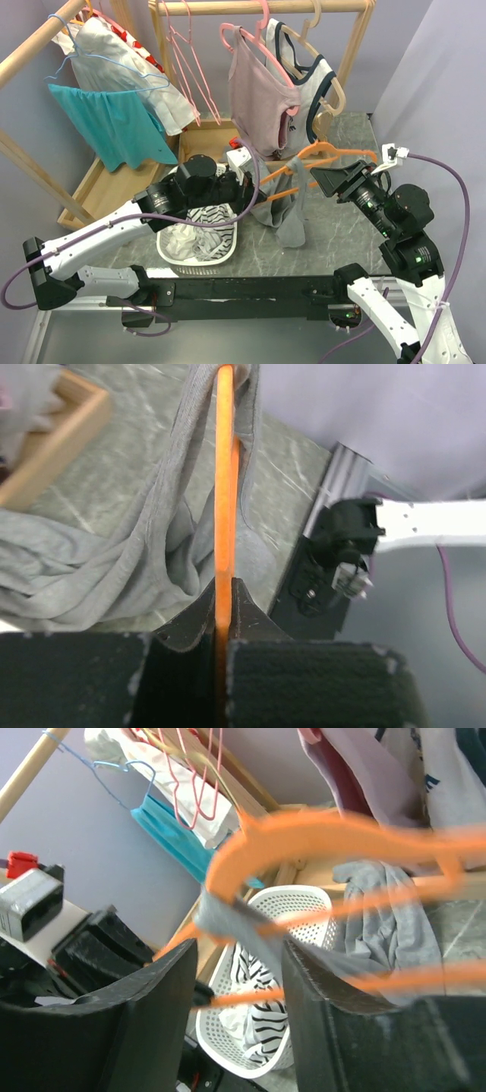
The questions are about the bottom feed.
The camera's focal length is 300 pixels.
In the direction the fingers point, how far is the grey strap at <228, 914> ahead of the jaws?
33 millimetres or so.

